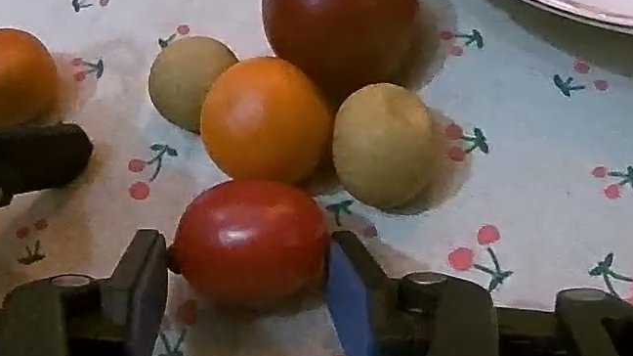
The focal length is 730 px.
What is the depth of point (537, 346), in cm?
8.1
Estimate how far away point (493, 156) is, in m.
0.175
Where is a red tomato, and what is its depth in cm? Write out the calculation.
Pixel: (250, 242)
Endpoints: (243, 310), (257, 179)
Size in the image = sqrt((257 - 243)^2 + (310 - 179)^2) = 132 px
True size: about 2.7 cm
Depth = focal length * true size / size in the image = 730 * 2.7 / 132 = 14.9 cm
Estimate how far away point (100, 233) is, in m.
0.188
